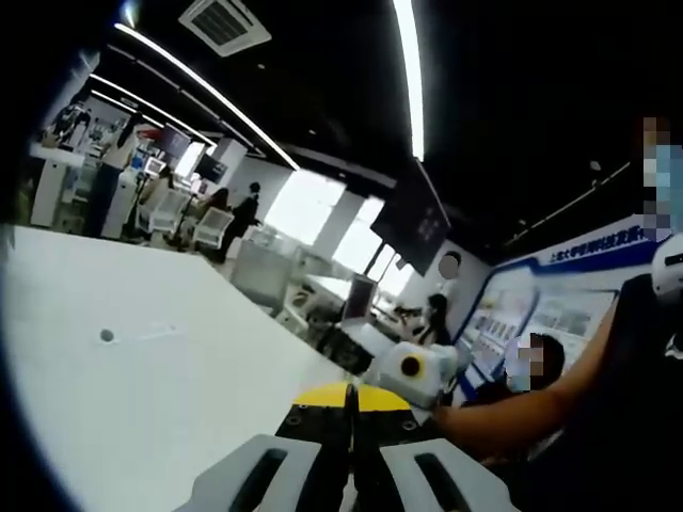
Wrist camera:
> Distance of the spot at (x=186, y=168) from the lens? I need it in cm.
463.5 cm or so.
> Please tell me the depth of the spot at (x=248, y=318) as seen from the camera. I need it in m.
Estimated at 0.789 m.
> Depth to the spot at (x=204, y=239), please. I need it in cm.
I'd say 255.1 cm.
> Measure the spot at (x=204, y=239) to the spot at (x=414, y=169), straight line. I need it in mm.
Looks like 2864 mm.
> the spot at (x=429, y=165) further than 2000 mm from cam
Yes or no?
yes
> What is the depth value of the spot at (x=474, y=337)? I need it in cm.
It's 295.3 cm away.
